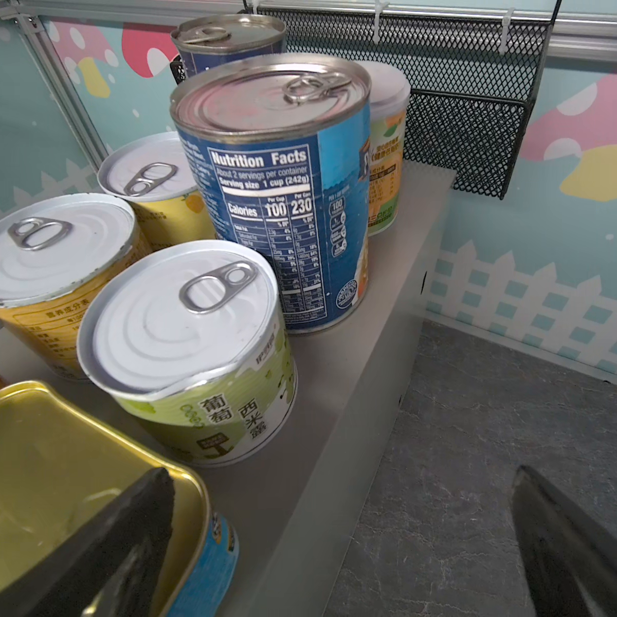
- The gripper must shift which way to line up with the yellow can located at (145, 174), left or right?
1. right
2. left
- 2
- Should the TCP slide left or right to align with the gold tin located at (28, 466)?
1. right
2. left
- 2
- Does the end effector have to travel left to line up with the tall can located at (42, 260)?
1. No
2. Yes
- 2
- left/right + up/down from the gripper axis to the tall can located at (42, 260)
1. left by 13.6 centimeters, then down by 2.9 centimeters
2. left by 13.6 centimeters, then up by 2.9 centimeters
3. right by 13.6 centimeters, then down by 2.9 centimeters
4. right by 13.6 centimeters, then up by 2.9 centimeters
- 2
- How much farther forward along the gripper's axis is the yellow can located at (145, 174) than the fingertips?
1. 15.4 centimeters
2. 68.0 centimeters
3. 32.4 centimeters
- 1
